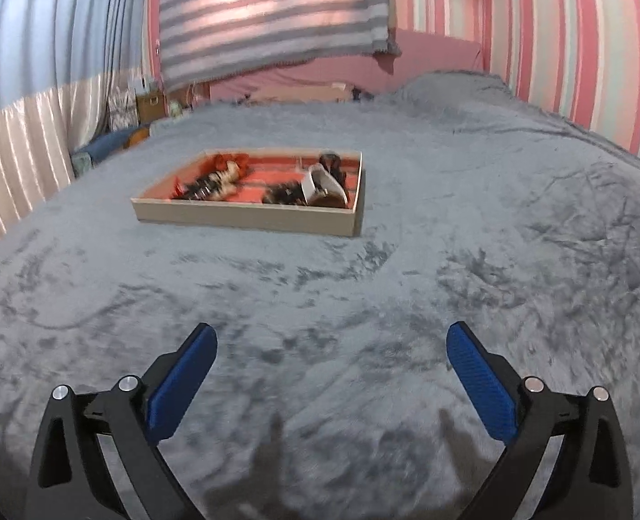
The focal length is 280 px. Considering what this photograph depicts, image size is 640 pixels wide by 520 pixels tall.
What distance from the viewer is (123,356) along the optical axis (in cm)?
18.2

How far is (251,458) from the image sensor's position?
0.449ft

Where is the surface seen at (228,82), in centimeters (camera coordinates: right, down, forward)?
(-67.1, -125.9, 164.4)

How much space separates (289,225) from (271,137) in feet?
1.686

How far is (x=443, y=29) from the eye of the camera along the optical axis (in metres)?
1.363

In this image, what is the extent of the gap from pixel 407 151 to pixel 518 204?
12.93 inches

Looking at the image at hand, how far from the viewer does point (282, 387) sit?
7.07 inches

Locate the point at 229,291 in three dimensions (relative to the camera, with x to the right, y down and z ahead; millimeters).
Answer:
(-83, 30, 249)

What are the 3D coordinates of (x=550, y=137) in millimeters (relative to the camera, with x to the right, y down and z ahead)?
(481, -251, 396)

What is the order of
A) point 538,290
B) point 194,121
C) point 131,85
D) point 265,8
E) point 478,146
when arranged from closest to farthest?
point 538,290 < point 478,146 < point 194,121 < point 265,8 < point 131,85

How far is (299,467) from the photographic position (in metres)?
0.134

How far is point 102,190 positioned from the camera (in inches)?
19.71

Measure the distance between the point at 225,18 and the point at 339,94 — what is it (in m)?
1.041

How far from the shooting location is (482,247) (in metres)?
0.284

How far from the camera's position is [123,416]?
5.2 cm

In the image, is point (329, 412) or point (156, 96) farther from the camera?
point (156, 96)

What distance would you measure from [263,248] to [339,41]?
1819 millimetres

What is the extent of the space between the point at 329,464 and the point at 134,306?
217mm

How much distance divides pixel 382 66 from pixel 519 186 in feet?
5.383

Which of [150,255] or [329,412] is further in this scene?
[150,255]

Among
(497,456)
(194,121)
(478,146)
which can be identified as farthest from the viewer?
(194,121)

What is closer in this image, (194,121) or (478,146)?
(478,146)

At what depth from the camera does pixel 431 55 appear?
142.0 cm
